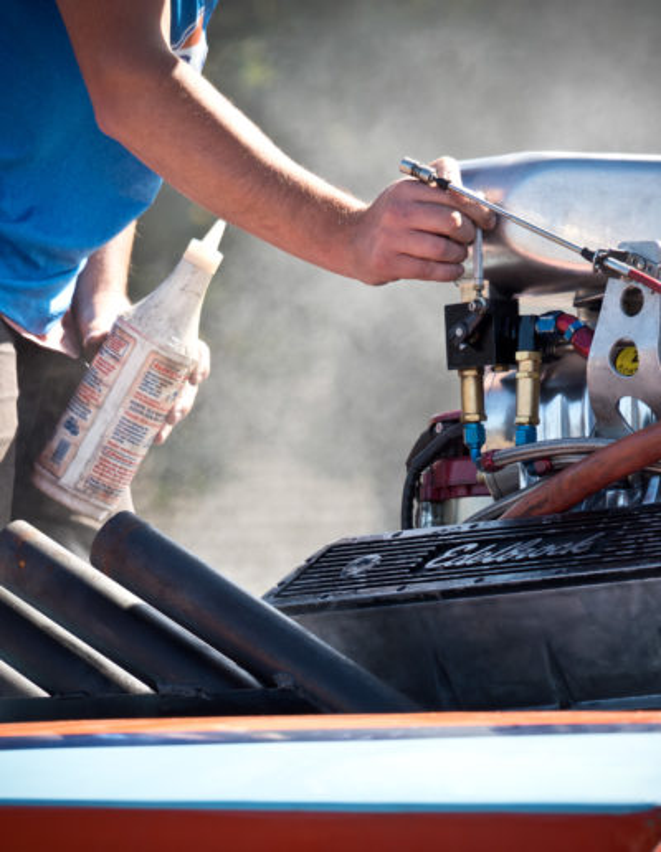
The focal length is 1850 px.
Does the brass fitting at [527, 387] measure wider than 0.1 feet across? no
What's the real length of the plastic squeeze bottle at [129, 388], longest dimension in feet? Round it. 1 foot
Tell me if the white bottle cap at [207, 250] is wider than 0.05 feet. yes
0.14 feet of clearance, enough for the plastic squeeze bottle at [129, 388]? no
I want to know how far the brass fitting at [527, 387] is from the camera. Use feet. Round it. 5 feet
